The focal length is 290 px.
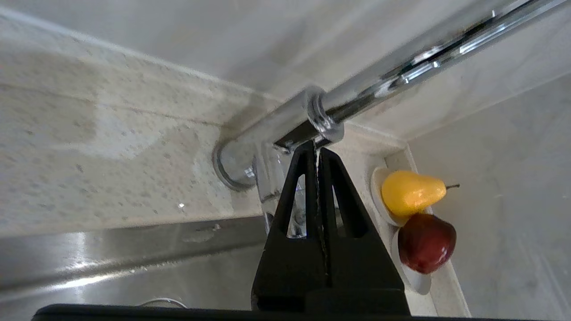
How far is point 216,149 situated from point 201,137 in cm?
1.7

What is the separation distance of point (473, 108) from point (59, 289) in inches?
23.98

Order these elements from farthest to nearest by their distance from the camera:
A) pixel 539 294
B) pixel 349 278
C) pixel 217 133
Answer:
1. pixel 539 294
2. pixel 217 133
3. pixel 349 278

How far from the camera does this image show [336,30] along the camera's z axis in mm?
223

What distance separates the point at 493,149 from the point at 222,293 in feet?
1.583

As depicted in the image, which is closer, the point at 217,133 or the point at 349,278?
the point at 349,278

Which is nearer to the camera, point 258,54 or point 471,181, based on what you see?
point 258,54

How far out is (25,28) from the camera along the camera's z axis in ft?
0.494

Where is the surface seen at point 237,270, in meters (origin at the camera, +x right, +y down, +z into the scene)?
(-0.083, 0.179, 0.486)

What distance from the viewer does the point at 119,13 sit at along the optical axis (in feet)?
0.546

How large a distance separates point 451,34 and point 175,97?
7.50 inches

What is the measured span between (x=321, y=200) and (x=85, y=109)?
0.181 m

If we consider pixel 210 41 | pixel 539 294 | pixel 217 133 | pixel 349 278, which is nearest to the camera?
pixel 349 278

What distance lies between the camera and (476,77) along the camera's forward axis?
35.2cm

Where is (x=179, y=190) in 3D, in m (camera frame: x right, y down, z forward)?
(-0.084, 0.021, 0.227)

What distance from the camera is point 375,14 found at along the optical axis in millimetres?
218

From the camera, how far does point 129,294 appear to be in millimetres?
368

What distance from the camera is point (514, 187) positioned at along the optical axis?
17.14 inches

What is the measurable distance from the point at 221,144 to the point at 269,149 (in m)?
0.069

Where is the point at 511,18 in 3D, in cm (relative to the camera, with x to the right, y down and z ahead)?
(11.3, -7.4, 14.5)

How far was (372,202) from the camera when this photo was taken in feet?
1.478

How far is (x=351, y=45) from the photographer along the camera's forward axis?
244mm

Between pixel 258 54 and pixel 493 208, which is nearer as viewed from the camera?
pixel 258 54
